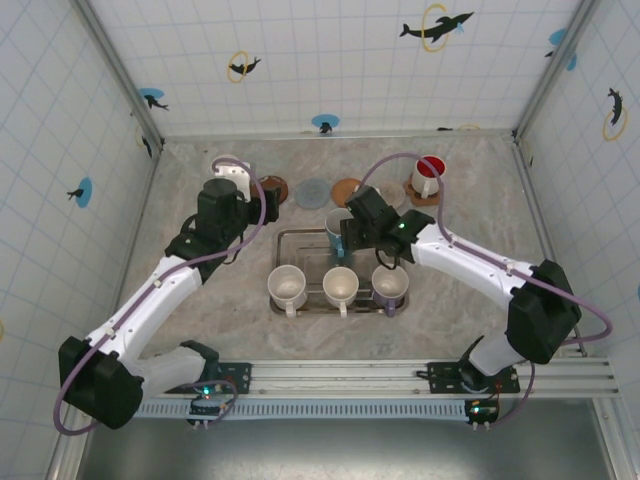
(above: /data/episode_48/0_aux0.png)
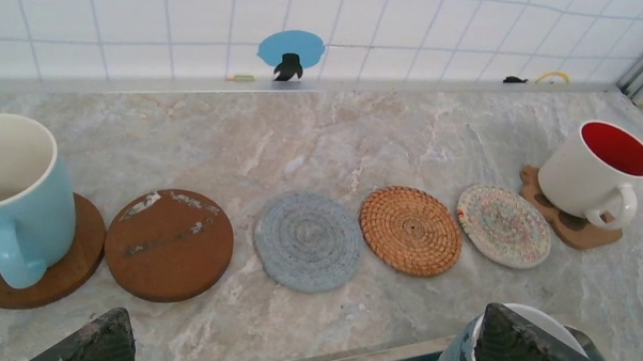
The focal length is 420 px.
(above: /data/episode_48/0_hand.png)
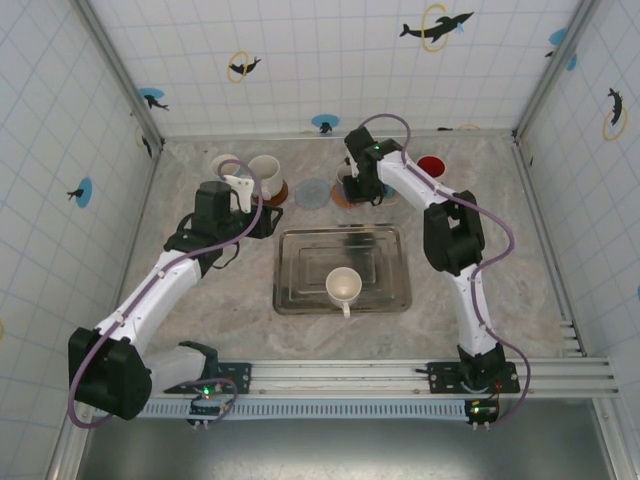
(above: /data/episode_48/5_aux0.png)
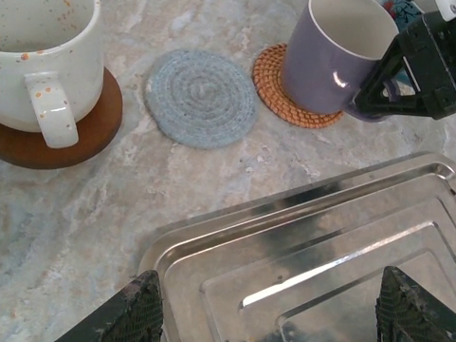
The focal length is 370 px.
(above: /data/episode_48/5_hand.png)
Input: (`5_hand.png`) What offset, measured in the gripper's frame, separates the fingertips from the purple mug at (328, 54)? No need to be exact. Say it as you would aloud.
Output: Right: forty-nine millimetres, up: eleven millimetres, forward: two hundred thirty-six millimetres.
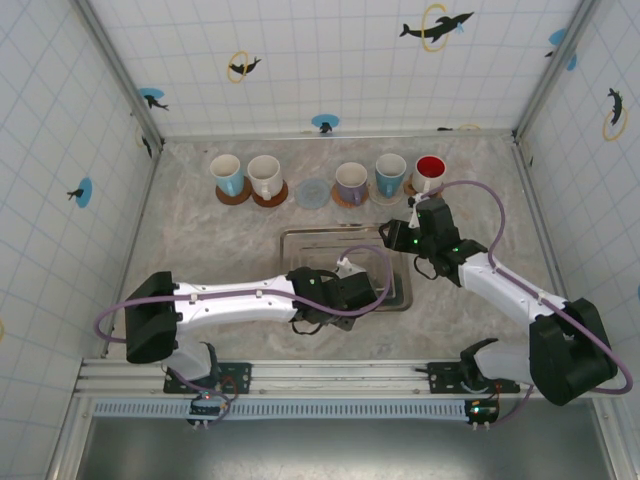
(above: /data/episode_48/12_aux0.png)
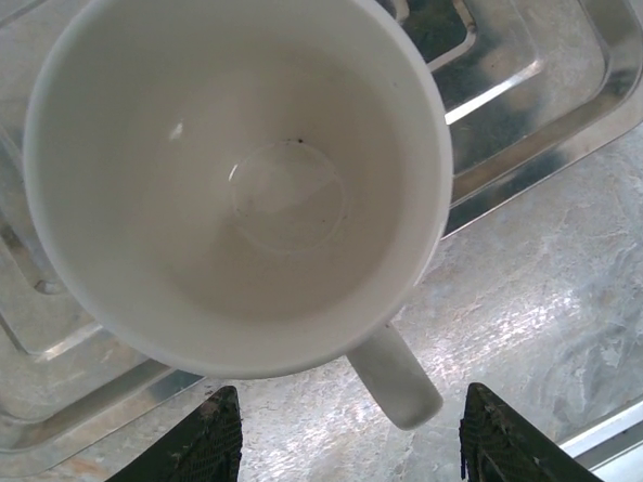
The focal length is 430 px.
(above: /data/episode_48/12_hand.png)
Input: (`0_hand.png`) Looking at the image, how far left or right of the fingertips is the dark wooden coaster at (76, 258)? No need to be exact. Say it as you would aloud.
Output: Left: one hundred eighty-six millimetres.
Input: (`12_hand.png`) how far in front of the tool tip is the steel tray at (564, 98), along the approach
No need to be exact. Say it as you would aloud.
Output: One hundred twenty-five millimetres.
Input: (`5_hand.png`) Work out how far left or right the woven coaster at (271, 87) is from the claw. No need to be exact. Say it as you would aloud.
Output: Right: four millimetres.
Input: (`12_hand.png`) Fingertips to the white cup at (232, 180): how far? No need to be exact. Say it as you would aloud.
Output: One hundred four millimetres.
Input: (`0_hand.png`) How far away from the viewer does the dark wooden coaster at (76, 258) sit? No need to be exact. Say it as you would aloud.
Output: Three hundred forty-one millimetres.
